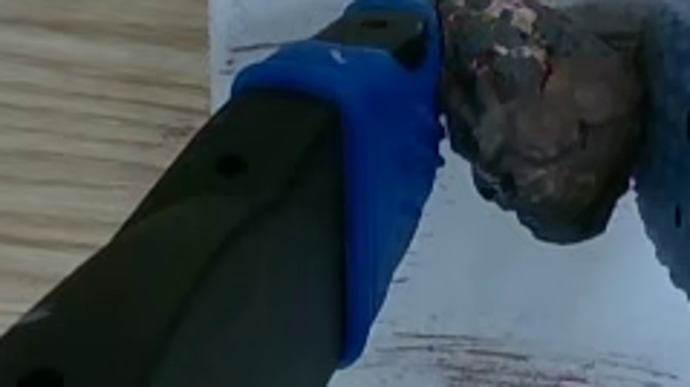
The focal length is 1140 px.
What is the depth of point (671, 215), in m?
0.131
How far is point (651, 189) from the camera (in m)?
0.136
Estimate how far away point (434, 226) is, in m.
0.131
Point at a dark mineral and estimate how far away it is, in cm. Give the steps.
Pixel: (544, 105)
Opposite edges: (443, 108), (642, 108)
Apparent span = 642 − 443 = 199 px
Actual span ≈ 2.3 cm
Depth = focal length × actual span ÷ apparent span = 1140 × 2.3 ÷ 199 = 13.2 cm
